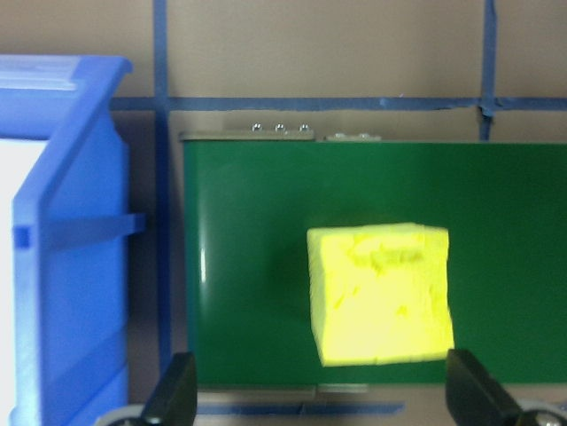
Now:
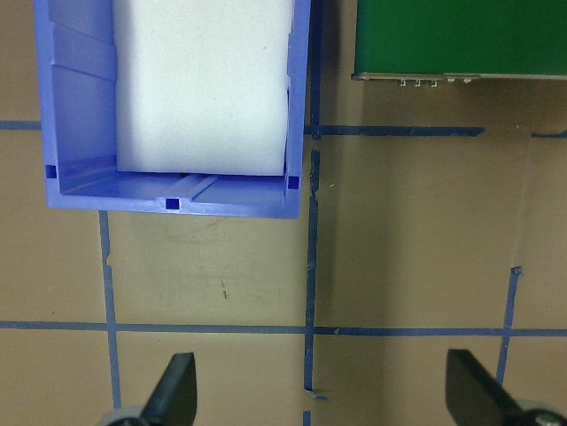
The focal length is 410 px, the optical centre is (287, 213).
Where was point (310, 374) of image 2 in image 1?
out of view
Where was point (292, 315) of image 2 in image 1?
out of view
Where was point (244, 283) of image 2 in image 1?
out of view
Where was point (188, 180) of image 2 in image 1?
out of view
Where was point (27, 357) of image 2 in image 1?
out of view
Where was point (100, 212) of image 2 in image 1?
out of view
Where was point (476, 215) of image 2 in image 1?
out of view
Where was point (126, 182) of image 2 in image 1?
out of view
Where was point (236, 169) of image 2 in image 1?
out of view
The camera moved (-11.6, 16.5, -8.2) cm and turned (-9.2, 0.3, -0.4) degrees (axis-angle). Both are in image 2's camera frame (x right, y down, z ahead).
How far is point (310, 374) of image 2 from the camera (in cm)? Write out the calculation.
In image 1: out of view, so can't triangulate
Depth ≈ 51.7 cm
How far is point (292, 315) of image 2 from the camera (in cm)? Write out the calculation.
In image 1: out of view, so can't triangulate
Depth ≈ 49.9 cm
